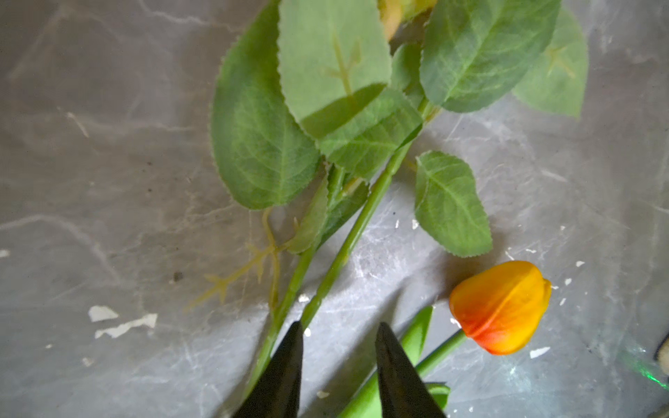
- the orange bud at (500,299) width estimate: 4 cm
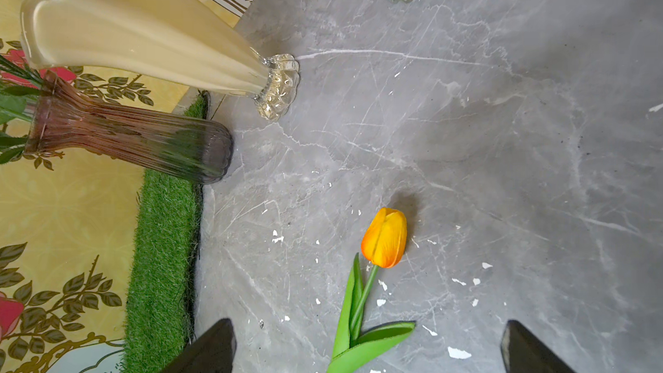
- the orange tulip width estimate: 3 cm
